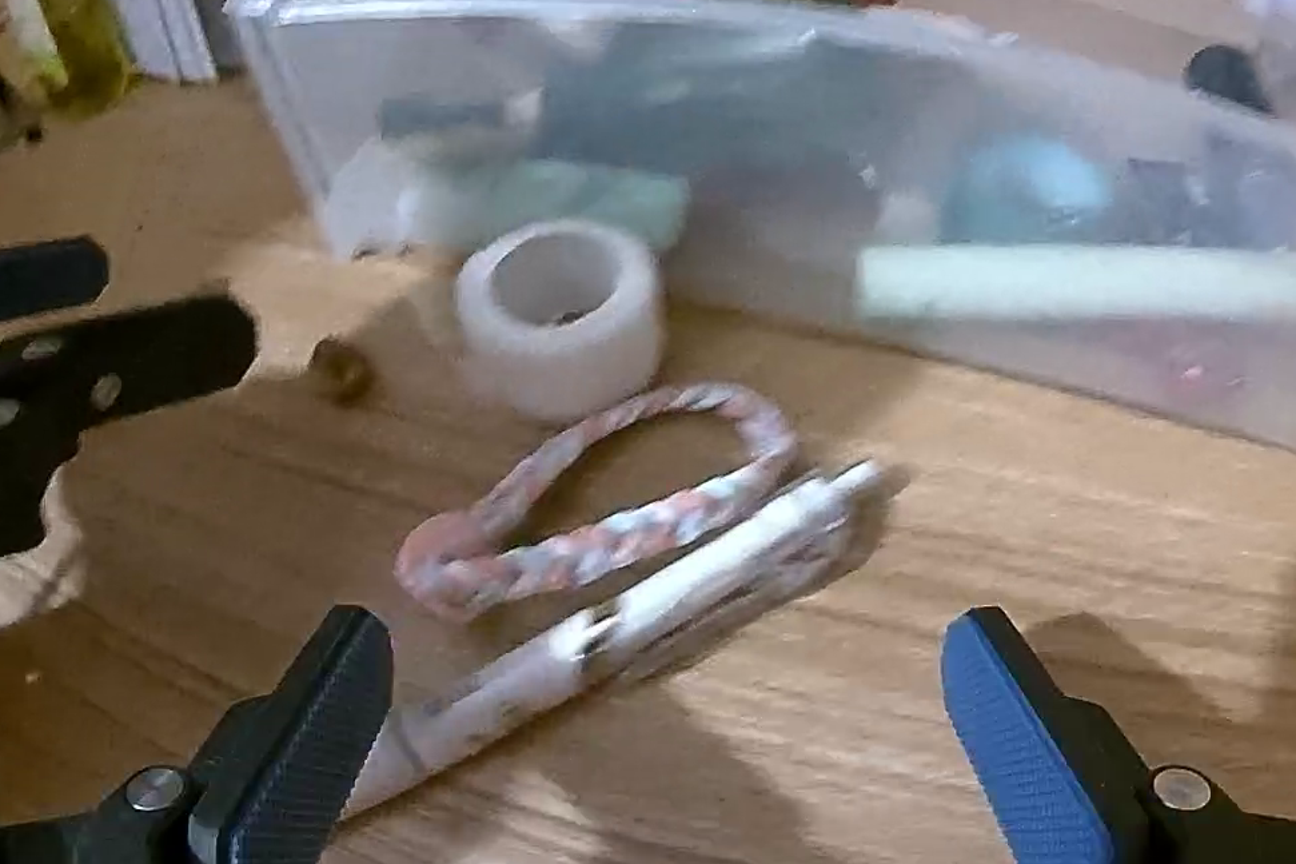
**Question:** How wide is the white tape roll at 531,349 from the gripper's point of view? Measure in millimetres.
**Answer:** 38mm

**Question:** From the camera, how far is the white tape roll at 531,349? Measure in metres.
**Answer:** 0.148m

